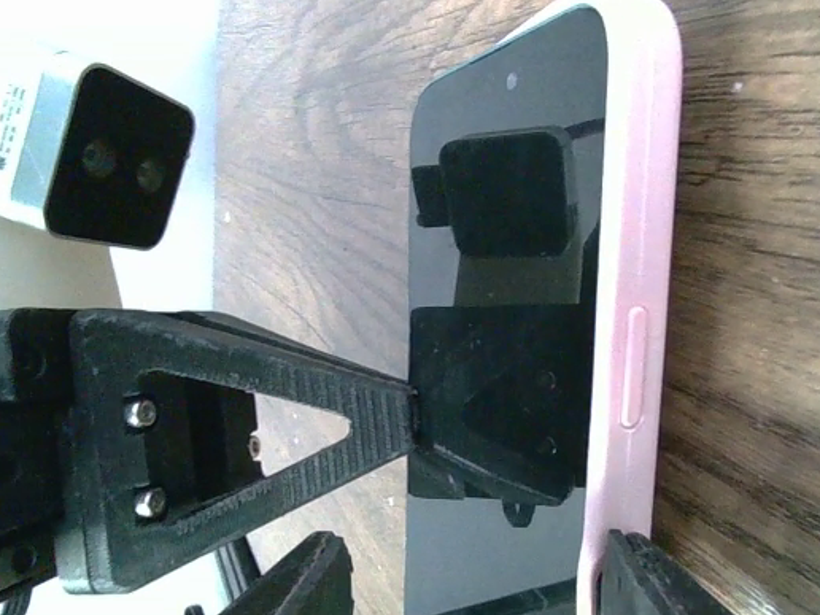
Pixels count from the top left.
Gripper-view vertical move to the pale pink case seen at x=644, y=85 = up
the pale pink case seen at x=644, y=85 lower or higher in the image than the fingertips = higher
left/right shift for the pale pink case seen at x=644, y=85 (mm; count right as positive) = +24
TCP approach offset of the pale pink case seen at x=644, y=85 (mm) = 24
